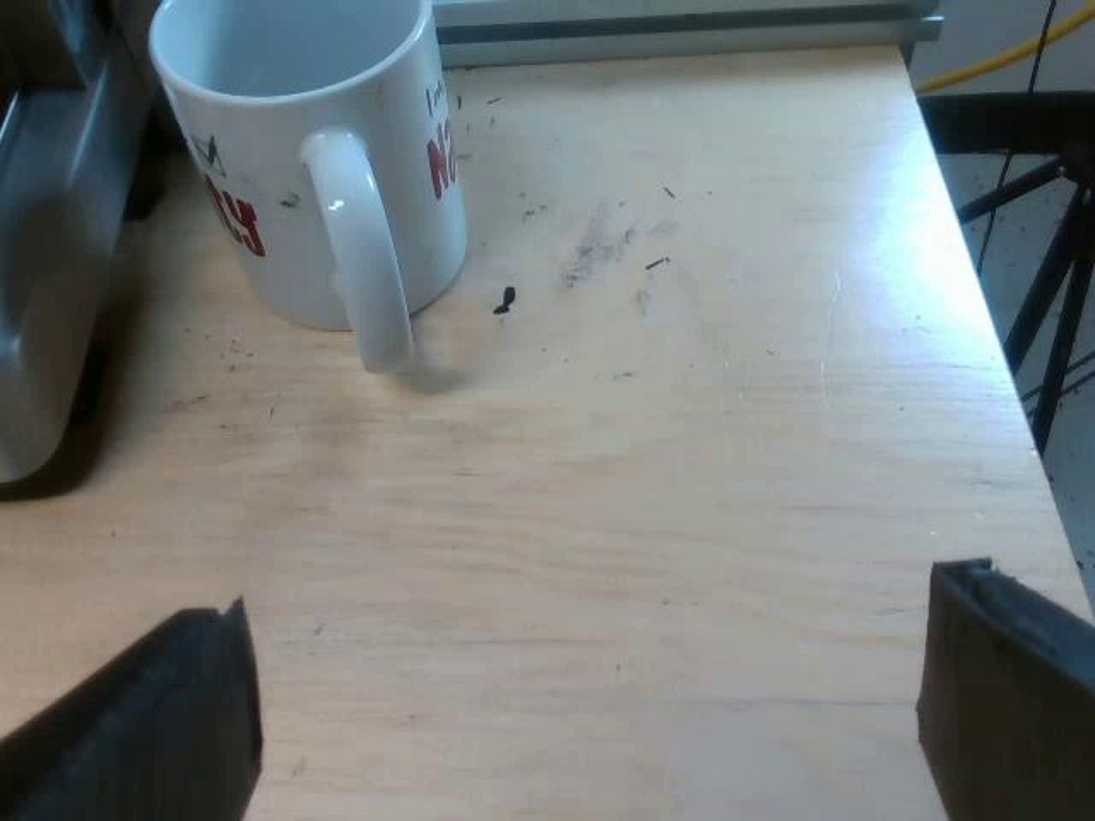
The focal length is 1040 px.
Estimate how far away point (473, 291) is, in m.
0.37
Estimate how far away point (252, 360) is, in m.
0.36
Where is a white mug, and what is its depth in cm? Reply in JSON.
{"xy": [310, 103], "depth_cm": 28.7}
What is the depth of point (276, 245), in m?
0.33
